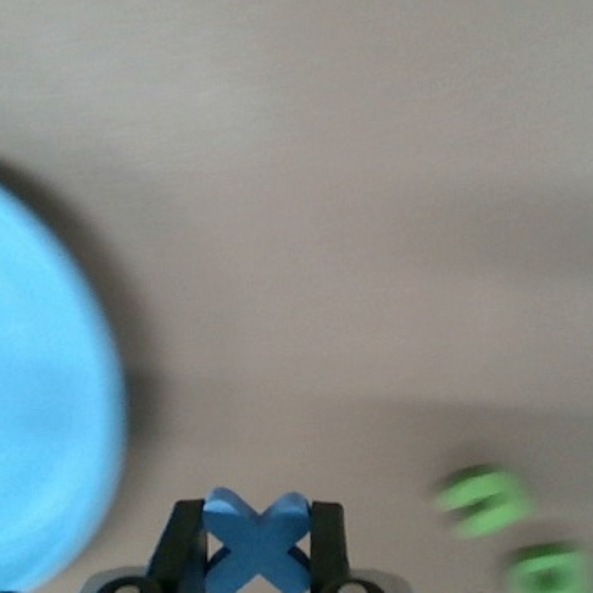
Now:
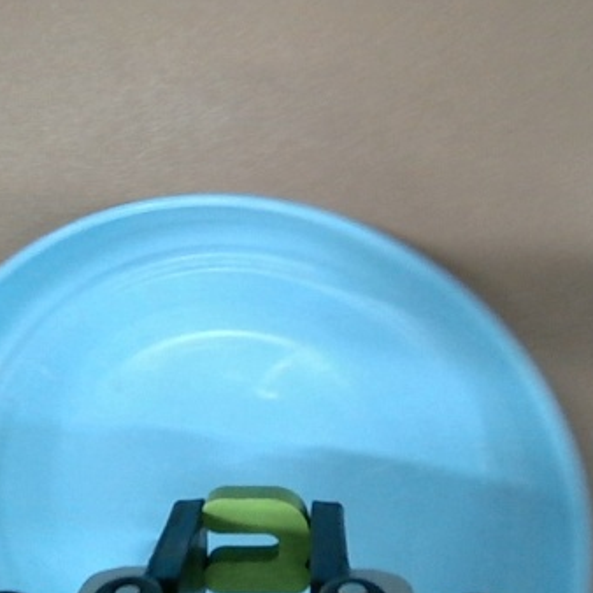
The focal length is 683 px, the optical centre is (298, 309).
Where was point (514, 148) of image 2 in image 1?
[57, 83]
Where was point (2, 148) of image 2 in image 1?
out of view
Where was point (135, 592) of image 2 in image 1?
on the gripper
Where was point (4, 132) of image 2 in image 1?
out of view
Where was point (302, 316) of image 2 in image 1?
out of view
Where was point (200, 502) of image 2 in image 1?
on the gripper
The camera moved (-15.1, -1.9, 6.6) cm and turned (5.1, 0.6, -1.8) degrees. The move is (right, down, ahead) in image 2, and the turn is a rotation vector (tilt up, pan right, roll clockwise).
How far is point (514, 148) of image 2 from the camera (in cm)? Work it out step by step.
In image 1: (57, 83)
Lens distortion: small
With the camera's turn undone = (57, 83) rotated by (-5.1, -0.6, 1.8) degrees = (61, 141)
Parallax in x = 61 - 514 = -453 px
Pixels from centre = 61 - 298 = -237 px
Depth = (focal length * move right - pixels from centre * move ahead) / parallax = (683 * (-15.1) - (-237) * 6.6) / (-453) = (-10313.3 - (-1564.2)) / (-453) = -8749.1 / (-453) = 19.3 cm
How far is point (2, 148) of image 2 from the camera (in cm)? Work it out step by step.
In image 1: out of view, so can't triangulate
Depth by eye ≈ 20.9 cm
